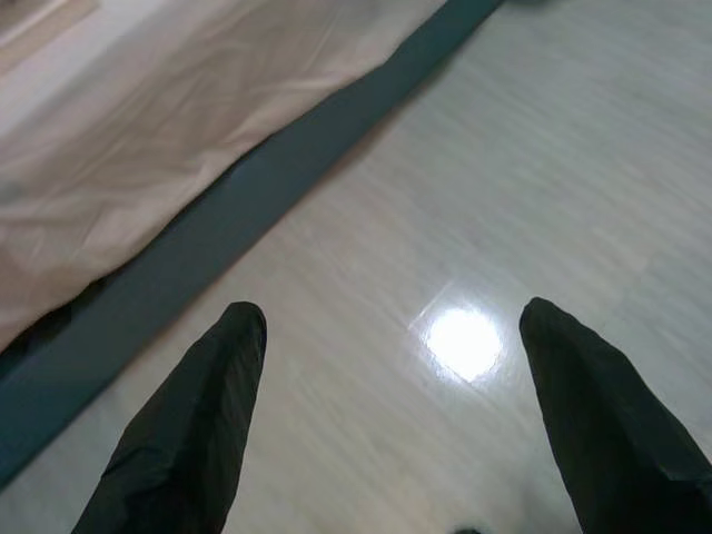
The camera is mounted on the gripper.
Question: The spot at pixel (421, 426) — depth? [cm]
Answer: Roughly 70.3 cm from the viewpoint.

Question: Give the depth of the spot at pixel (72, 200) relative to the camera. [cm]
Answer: It's 45.3 cm away.

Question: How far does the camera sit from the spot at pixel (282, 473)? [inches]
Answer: That's 27.8 in.

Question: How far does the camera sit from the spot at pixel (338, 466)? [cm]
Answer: Roughly 69.7 cm.

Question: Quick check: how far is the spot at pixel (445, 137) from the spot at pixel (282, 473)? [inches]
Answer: Approximately 26.4 in.

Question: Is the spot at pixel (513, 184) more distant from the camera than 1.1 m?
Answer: no

